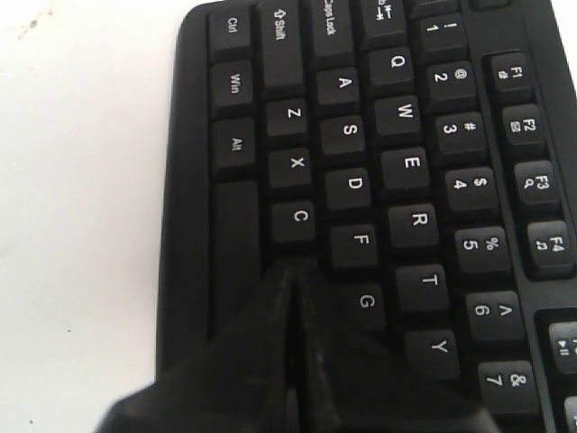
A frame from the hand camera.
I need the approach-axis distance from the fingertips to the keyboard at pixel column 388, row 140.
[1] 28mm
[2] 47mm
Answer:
[2]
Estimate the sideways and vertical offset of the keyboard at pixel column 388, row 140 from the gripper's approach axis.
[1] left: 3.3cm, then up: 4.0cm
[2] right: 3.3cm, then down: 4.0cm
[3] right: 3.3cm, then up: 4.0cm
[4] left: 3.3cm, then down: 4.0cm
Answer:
[3]
